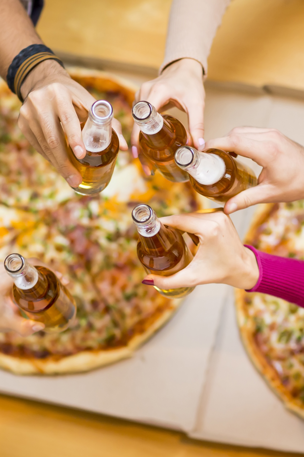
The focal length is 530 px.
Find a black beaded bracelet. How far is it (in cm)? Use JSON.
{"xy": [27, 65], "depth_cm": 70.6}
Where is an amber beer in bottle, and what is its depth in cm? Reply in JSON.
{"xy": [97, 150], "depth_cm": 59.4}
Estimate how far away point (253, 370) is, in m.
0.901
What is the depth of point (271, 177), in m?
0.663
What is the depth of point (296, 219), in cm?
91.1
